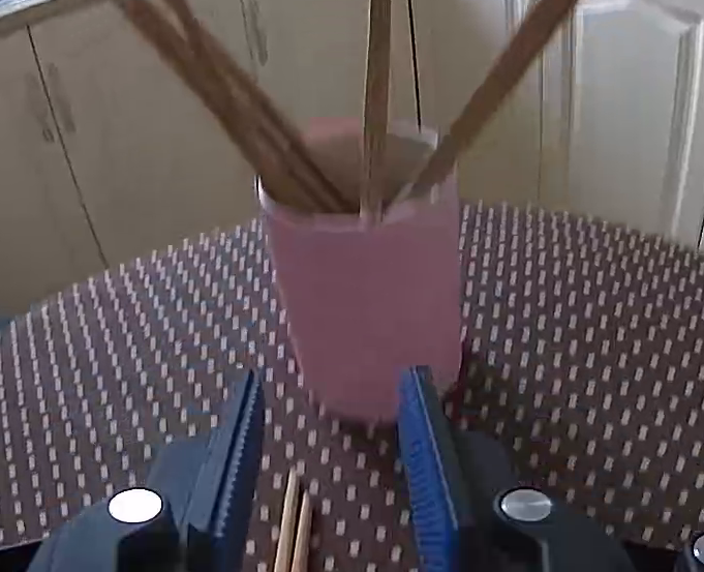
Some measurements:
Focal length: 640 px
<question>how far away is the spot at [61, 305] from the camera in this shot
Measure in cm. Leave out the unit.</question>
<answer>38.0</answer>
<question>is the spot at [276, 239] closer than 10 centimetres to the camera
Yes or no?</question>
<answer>No</answer>
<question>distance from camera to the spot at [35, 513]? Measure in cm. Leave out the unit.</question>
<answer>25.7</answer>
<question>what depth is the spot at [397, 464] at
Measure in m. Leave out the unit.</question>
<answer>0.268</answer>
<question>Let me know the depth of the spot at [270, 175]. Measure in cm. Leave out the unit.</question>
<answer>24.8</answer>
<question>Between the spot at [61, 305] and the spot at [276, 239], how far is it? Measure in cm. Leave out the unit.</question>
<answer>20.7</answer>
